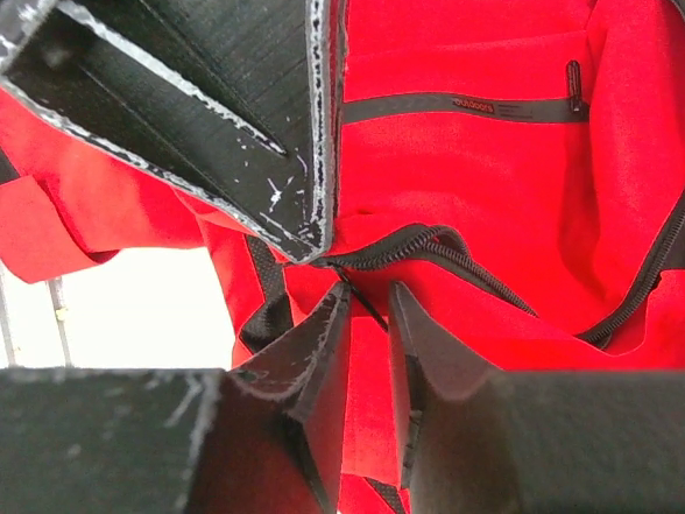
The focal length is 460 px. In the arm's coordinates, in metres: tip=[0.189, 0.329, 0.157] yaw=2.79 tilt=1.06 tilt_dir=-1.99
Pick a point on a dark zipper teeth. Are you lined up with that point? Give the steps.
Dark zipper teeth: pixel (654, 263)
Where the gripper would land if lowered straight down: (368, 291)
Error right in the image ≈ 0.168 m
Error up in the image ≈ 0.020 m
Image right, in the arm's axes = (cos(yaw), sin(yaw)) = (cos(2.79), sin(2.79)) = (-0.939, 0.344)
Image up, in the arm's axes = (-sin(yaw), cos(yaw)) = (-0.344, -0.939)
Move = error right · image right + error up · image up = 0.168 · (-0.939, 0.344) + 0.020 · (-0.344, -0.939) = (-0.165, 0.039) m
Goal = tip + move = (0.189, 0.329) + (-0.165, 0.039) = (0.024, 0.368) m
Distance to move = √((-0.165)² + 0.039²) = 0.170 m
Lined up (within 0.02 m)? 0.170 ≥ 0.02, so no
